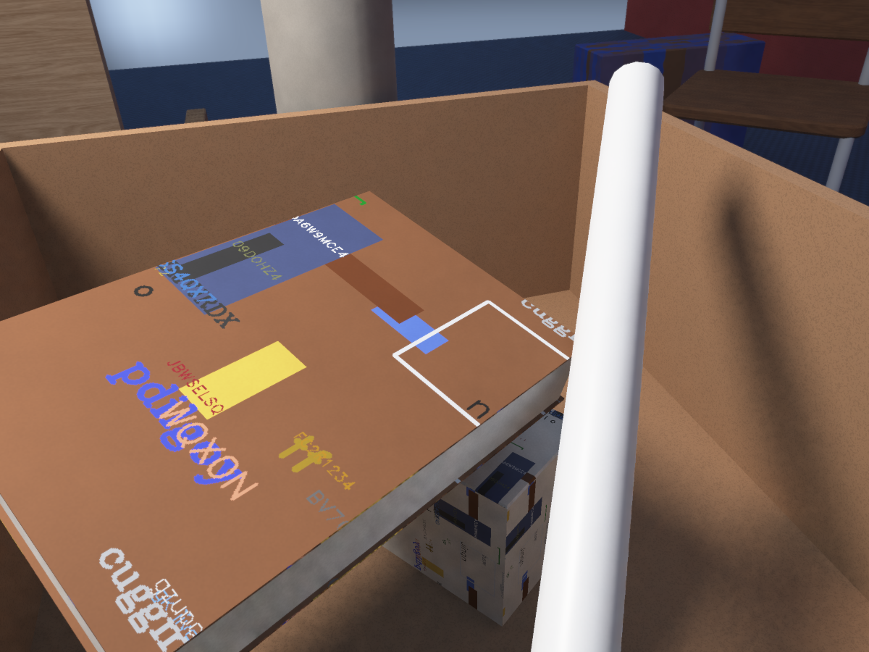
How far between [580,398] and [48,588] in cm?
16.7

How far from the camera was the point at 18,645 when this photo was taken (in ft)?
0.996

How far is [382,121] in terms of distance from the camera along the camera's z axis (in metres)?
0.460

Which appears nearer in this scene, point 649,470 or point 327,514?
point 327,514

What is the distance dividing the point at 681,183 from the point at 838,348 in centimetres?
13.6

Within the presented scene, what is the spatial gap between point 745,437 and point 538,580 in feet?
0.490

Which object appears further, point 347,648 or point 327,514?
point 347,648

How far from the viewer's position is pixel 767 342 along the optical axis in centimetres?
35.9

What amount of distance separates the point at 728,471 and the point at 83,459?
342mm

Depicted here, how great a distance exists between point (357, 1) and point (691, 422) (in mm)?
338

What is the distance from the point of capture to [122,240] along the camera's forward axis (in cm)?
45.0

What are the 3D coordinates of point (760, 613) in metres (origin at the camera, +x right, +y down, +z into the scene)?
(0.152, 0.134, 0.321)

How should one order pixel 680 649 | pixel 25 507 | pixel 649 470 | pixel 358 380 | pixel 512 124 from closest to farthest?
pixel 25 507 → pixel 358 380 → pixel 680 649 → pixel 649 470 → pixel 512 124

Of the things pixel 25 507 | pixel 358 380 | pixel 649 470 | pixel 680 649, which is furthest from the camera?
pixel 649 470

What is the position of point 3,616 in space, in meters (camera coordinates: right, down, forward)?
(-0.184, 0.124, 0.295)

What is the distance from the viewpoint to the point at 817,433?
0.337m

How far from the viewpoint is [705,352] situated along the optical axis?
0.412 m

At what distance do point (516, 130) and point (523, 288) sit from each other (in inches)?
5.21

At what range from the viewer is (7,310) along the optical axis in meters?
0.364

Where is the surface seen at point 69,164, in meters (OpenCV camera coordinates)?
(-0.221, -0.098, 0.417)

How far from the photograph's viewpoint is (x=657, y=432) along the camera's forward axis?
0.428 meters

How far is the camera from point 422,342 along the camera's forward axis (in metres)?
0.247

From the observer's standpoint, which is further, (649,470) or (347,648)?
(649,470)
